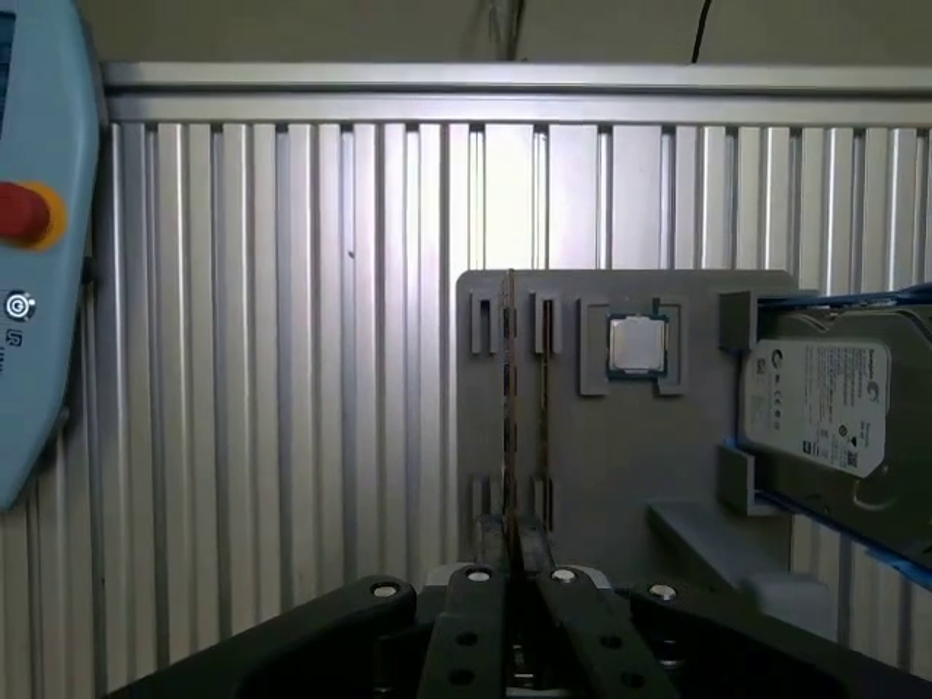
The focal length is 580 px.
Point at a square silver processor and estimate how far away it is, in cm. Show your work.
Position in the image: (635, 335)
Edges: (637, 316), (637, 373)
Size in the image = 373 - 316 = 57 px
Physical size ~ 3.3 cm
Depth = focal length * physical size / size in the image = 580 * 3.3 / 57 = 33.6 cm
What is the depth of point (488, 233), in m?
0.352
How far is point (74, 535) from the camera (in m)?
0.357
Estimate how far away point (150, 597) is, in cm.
35.8
